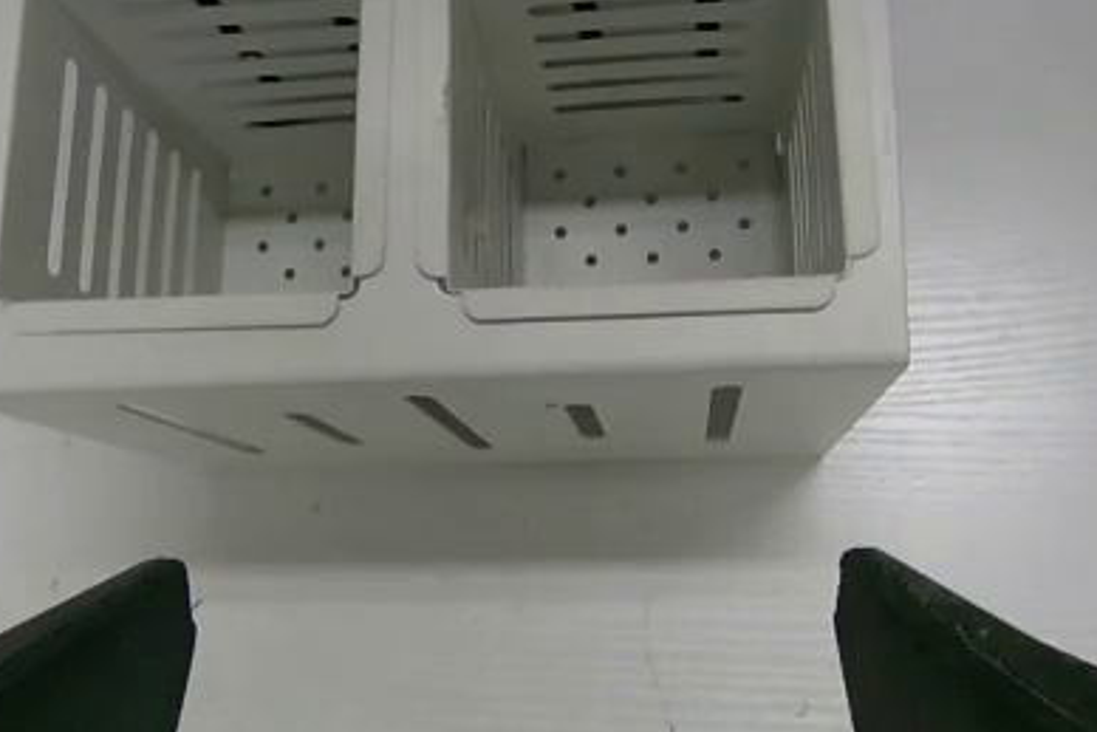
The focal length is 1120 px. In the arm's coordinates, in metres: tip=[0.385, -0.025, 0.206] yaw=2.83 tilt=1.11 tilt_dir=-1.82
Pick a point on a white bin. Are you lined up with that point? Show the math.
White bin: at (467, 159)
Spot straight below the gripper: (613, 641)
Gap right in the picture: about -0.021 m
Gap up in the picture: about 0.096 m
Picture right, in the arm's axes = (cos(yaw), sin(yaw)) = (cos(2.83), sin(2.83)) = (-0.952, 0.307)
Picture up, in the arm's axes = (-sin(yaw), cos(yaw)) = (-0.307, -0.952)
Move = gap right * picture right + gap up * picture up = -0.021 * (-0.952, 0.307) + 0.096 * (-0.307, -0.952) = (-0.009, -0.098) m
Target = tip + move = (0.385, -0.025) + (-0.009, -0.098) = (0.376, -0.123) m
Distance to move = sqrt((-0.009)^2 + (-0.098)^2) = 0.098 m
Lined up (within 0.02 m)? 0.098 >= 0.02, so no
